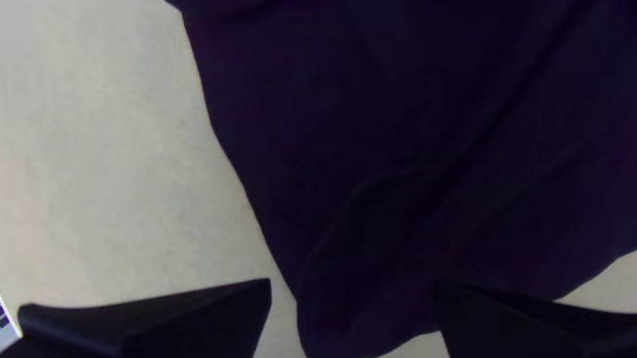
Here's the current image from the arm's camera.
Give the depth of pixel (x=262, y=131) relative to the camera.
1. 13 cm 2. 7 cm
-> 1.
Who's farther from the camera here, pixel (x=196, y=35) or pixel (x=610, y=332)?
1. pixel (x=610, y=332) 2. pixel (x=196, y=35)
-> 2.
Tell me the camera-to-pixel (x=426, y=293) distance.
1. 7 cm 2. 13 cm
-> 2.
